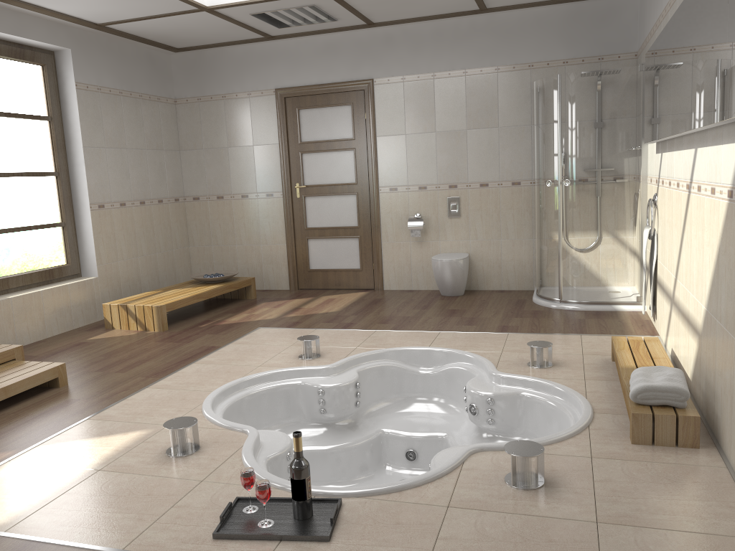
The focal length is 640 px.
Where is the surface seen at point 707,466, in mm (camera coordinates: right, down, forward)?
(1314, 740, 2462)

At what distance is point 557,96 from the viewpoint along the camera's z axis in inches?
201

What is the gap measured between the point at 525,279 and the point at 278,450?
388 centimetres

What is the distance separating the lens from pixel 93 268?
5841 mm

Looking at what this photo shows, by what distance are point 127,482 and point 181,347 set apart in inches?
86.0

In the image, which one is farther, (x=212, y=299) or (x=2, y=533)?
(x=212, y=299)

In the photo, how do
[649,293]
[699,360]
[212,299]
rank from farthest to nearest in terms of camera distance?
1. [212,299]
2. [649,293]
3. [699,360]

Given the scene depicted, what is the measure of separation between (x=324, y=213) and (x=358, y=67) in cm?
151

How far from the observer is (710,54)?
237 cm

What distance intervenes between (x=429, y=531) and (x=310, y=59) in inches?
212

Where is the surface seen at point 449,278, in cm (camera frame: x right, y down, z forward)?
(77, 3, 595)

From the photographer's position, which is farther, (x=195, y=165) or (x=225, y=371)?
(x=195, y=165)

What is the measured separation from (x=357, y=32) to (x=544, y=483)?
509cm

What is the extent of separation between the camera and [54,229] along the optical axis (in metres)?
5.59

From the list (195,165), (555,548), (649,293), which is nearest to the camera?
(555,548)

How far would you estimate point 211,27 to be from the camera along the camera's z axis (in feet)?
19.1

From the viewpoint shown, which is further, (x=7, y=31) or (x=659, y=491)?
(x=7, y=31)

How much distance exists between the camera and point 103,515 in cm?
233

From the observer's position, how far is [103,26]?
18.2ft

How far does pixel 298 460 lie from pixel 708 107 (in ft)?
6.58

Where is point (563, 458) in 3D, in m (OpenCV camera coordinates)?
(0.80, 0.74, 2.60)

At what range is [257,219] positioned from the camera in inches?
273

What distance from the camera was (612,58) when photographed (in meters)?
5.66
